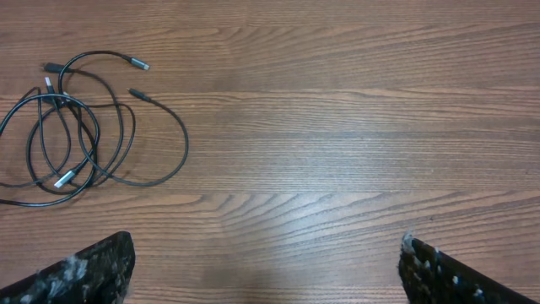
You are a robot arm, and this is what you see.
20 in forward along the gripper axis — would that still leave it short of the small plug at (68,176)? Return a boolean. False
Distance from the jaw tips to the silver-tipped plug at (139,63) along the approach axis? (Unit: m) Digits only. 0.386
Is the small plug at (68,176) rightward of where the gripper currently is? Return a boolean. False
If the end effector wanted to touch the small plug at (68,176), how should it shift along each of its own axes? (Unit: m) left: 0.288, down: 0.130, forward: 0.260
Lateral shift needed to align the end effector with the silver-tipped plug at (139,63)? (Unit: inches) left: 8.3
